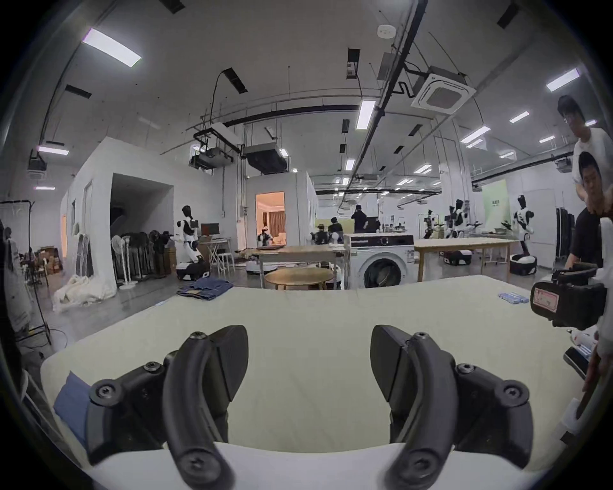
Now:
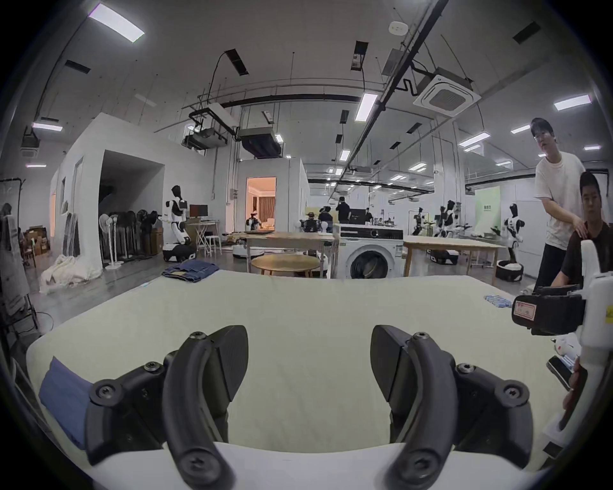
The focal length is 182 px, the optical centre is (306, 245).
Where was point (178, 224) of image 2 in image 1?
[190, 243]
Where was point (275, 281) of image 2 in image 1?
[287, 294]
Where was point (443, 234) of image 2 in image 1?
[455, 235]
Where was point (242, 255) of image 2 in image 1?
[256, 271]
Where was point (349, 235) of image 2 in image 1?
[359, 245]
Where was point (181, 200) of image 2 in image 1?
[192, 219]
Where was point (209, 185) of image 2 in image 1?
[219, 204]
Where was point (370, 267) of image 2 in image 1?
[383, 275]
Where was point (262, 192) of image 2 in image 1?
[271, 207]
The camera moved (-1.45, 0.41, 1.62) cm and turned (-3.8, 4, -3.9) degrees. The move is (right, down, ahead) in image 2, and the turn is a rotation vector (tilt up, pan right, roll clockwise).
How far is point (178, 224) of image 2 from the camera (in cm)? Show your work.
Match in image 1: (190, 243)
Lens distortion: too large to triangulate
Depth: about 305.8 cm
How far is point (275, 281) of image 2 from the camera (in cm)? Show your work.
Match in image 1: (287, 294)
Lens distortion: small
With the camera's turn undone = (287, 294) rotated by (3.8, -4, 3.9) degrees = (272, 280)
Disparity in x = 272 - 275 = -3 px, too small to triangulate
Depth: about 91.9 cm
